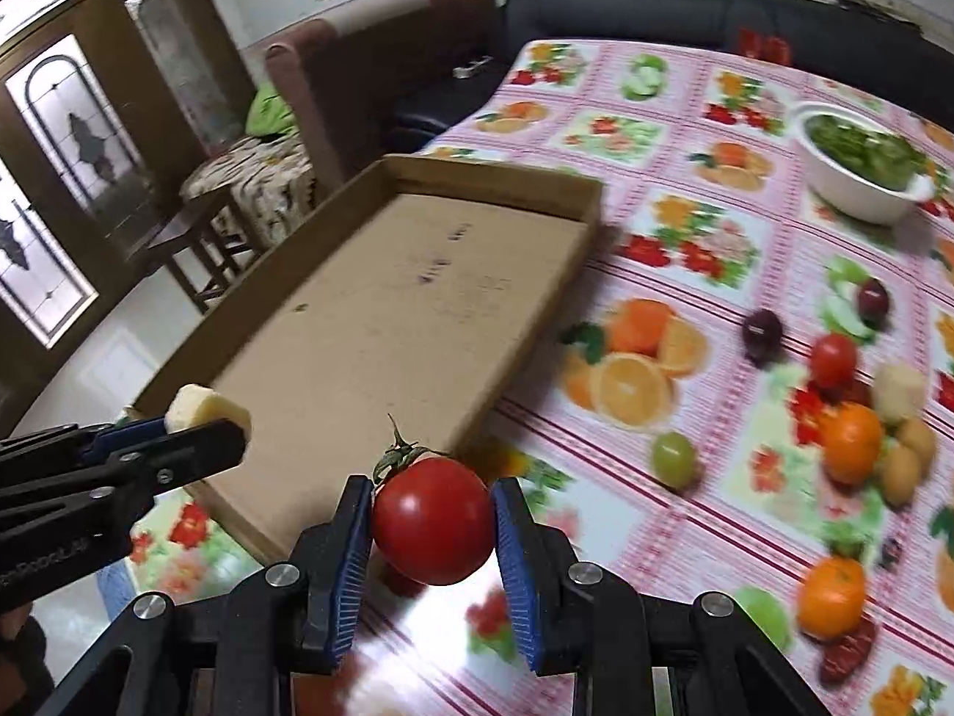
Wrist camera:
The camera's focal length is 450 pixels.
i need to know: does the pale yellow cut fruit chunk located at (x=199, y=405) go farther from the camera or closer to the camera when it's moved to the red tomato located at (x=431, y=511)?
Closer.
The shallow cardboard tray located at (x=411, y=296) is the target. Does the green grape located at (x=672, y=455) need to go farther from the camera or closer to it to reach it? Answer with one word.
Farther.
Direction check: does moving the red tomato located at (x=431, y=511) to the pale yellow cut fruit chunk mean going left or right in the image?
Left.
Where is the green grape relative to the red tomato located at (x=431, y=511) in the image, left or right?
Right.
To reach the green grape, does the shallow cardboard tray located at (x=411, y=296) need to go left or right, judging by the image?
Right.
Is the measured width of the red tomato located at (x=431, y=511) above 1 cm?
Yes.
quick one: in the image, would the shallow cardboard tray located at (x=411, y=296) go down or up to get to the green grape?
Down.
